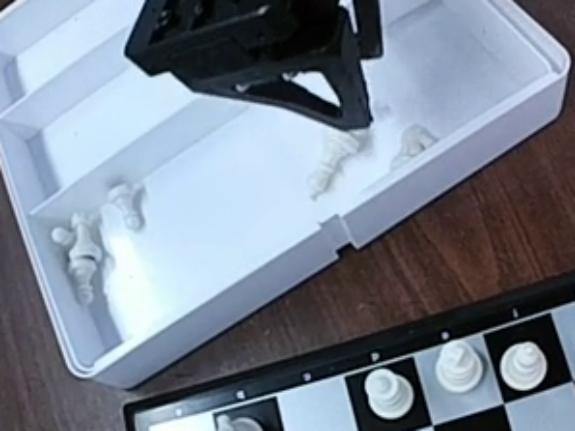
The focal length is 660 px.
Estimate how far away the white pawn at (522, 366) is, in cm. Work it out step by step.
Physical size ≈ 1.9 cm
Edges: (506, 383), (539, 350)
Size in the image = √((539 − 506)² + (383 − 350)²) = 47 px
Distance = focal length × physical size / size in the image = 660 × 1.9 / 47 = 26.7 cm
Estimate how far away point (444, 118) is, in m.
0.322
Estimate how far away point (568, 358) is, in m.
0.260
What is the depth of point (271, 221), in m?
0.330
